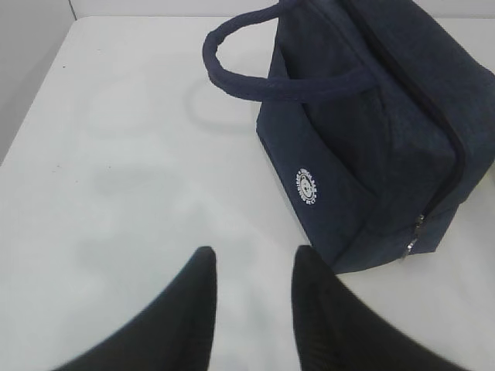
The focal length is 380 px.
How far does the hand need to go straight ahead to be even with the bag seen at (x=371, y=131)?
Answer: 15.9 cm.
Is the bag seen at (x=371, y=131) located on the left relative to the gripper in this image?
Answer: No.
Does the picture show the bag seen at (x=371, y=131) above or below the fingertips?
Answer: Above.
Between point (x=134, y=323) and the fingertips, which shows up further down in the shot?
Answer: Point (x=134, y=323).
